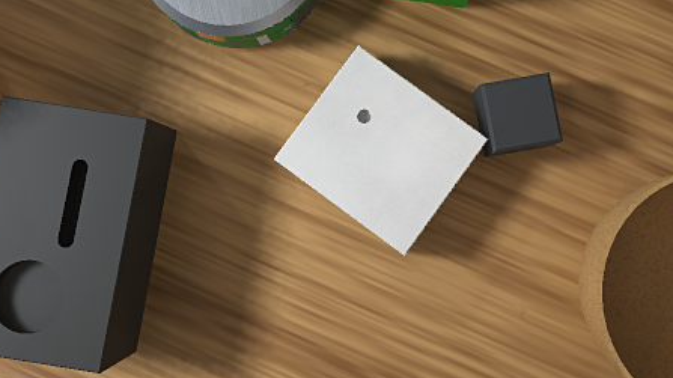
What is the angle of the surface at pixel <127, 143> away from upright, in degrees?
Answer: 90
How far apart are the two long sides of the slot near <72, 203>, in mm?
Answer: 6
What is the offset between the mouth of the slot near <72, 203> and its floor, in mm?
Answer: 12
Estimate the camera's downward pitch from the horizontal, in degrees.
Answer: 87
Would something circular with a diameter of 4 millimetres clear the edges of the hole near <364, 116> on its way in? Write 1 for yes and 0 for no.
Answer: 1
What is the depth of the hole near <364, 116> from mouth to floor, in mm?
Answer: 5
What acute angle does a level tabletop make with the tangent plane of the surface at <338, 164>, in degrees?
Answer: 0
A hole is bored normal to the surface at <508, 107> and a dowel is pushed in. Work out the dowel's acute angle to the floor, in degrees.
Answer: 90
